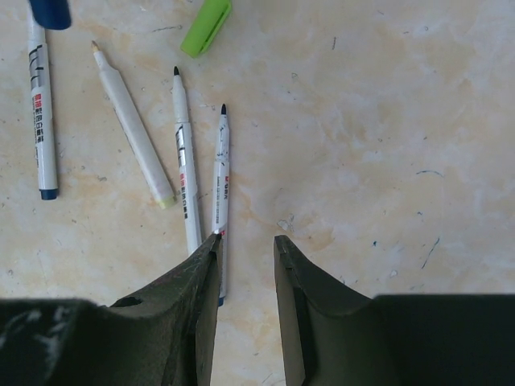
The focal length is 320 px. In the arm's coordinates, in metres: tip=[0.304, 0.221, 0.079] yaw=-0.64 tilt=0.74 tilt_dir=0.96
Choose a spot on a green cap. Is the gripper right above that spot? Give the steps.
Green cap: at (213, 12)
Going straight down, the gripper lands at: (252, 212)
Error right in the image ≈ -0.025 m
Error up in the image ≈ 0.122 m
Image right, in the arm's axes = (cos(yaw), sin(yaw)) = (cos(-0.64), sin(-0.64)) = (0.802, -0.597)
Image up, in the arm's axes = (-sin(yaw), cos(yaw)) = (0.597, 0.802)
Move = error right * image right + error up * image up = -0.025 * (0.802, -0.597) + 0.122 * (0.597, 0.802) = (0.053, 0.113) m
Target = tip + move = (0.304, 0.221) + (0.053, 0.113) = (0.357, 0.334) m
Distance to move = sqrt(0.053^2 + 0.113^2) = 0.125 m
Lined up (within 0.02 m)? 0.125 >= 0.02, so no
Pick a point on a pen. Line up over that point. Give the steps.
Pen: at (183, 129)
Going straight down, the gripper lands at: (252, 212)
Error right in the image ≈ -0.044 m
Error up in the image ≈ 0.054 m
Image right, in the arm's axes = (cos(yaw), sin(yaw)) = (cos(-0.64), sin(-0.64)) = (0.802, -0.597)
Image up, in the arm's axes = (-sin(yaw), cos(yaw)) = (0.597, 0.802)
Move = error right * image right + error up * image up = -0.044 * (0.802, -0.597) + 0.054 * (0.597, 0.802) = (-0.003, 0.070) m
Target = tip + move = (0.304, 0.221) + (-0.003, 0.070) = (0.301, 0.291) m
Distance to move = sqrt((-0.003)^2 + 0.070^2) = 0.070 m
Lined up already (within 0.02 m)? 0.070 >= 0.02, so no
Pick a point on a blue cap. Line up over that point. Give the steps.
Blue cap: at (47, 193)
Going straight down, the gripper lands at: (252, 212)
Error right in the image ≈ -0.136 m
Error up in the image ≈ 0.012 m
Image right, in the arm's axes = (cos(yaw), sin(yaw)) = (cos(-0.64), sin(-0.64)) = (0.802, -0.597)
Image up, in the arm's axes = (-sin(yaw), cos(yaw)) = (0.597, 0.802)
Move = error right * image right + error up * image up = -0.136 * (0.802, -0.597) + 0.012 * (0.597, 0.802) = (-0.102, 0.091) m
Target = tip + move = (0.304, 0.221) + (-0.102, 0.091) = (0.202, 0.312) m
Distance to move = sqrt((-0.102)^2 + 0.091^2) = 0.137 m
Lined up already (within 0.02 m)? 0.137 >= 0.02, so no
